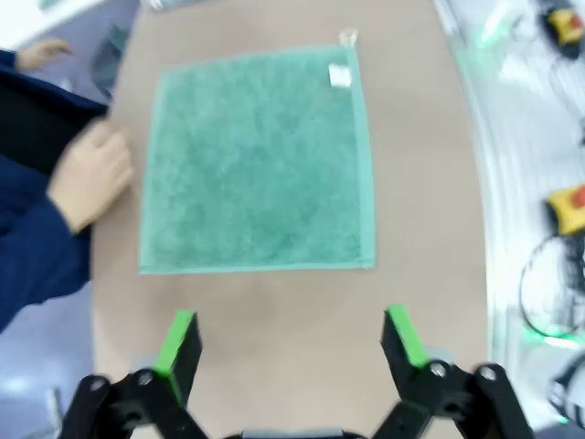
Depth to the spot at <345, 24>, please.
1: 11.0 inches 2: 18.9 inches 3: 32.6 inches 4: 6.4 inches
Answer: 2
Do you think the spot at <100, 24> or the spot at <285, 82> is closer to the camera?
1: the spot at <285, 82> 2: the spot at <100, 24>
Answer: 1
What's the distance between the spot at <101, 197> and the spot at <279, 21>?
1: 132.1 inches 2: 16.0 inches 3: 65.4 inches 4: 32.4 inches
Answer: 2
i need the depth for the spot at <68, 170>
1: 6.9 inches 2: 21.8 inches 3: 14.9 inches 4: 10.2 inches
Answer: 3
At what distance from the camera does the spot at <279, 21> appear?
1: 75.7 inches 2: 19.7 inches 3: 38.6 inches 4: 10.1 inches
Answer: 2
Can you tell how far the spot at <543, 375> is from the camera?
1: 7.4 inches 2: 1.6 inches 3: 3.5 inches 4: 15.9 inches
Answer: 4
